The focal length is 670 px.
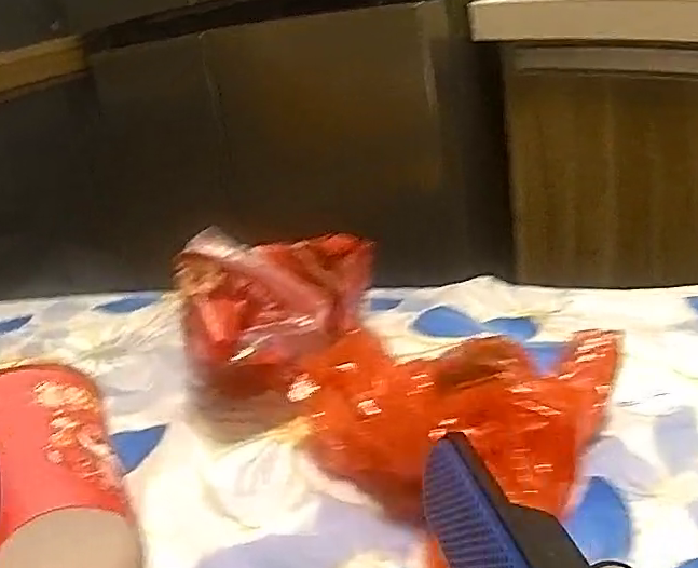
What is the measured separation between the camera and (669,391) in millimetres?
289

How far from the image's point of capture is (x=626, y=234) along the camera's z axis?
80.1 cm

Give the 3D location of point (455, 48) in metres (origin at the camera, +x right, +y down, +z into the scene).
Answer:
(0.138, -0.281, 0.768)

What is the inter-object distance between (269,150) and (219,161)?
0.111m

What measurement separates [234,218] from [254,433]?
0.786 meters

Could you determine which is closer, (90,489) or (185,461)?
(90,489)

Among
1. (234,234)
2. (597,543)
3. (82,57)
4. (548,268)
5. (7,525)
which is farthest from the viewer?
(82,57)

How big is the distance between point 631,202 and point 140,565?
0.738 meters

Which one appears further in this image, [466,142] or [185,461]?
[466,142]

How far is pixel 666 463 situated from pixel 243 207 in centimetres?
84.7

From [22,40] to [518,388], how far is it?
1202 millimetres

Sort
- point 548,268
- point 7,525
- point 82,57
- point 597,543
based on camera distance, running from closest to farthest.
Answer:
point 7,525 → point 597,543 → point 548,268 → point 82,57

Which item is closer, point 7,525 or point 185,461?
point 7,525

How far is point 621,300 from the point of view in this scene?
0.389 metres

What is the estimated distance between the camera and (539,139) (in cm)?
82.1

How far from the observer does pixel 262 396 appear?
0.303 m

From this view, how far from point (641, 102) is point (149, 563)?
729mm

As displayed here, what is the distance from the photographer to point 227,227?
3.445 ft

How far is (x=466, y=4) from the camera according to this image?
0.777 meters

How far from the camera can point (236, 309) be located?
0.867 ft

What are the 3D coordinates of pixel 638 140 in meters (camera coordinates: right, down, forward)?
(0.356, -0.167, 0.742)

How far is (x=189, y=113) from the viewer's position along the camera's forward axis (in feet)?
3.266

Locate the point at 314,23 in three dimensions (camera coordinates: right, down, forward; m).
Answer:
(-0.034, -0.323, 0.787)
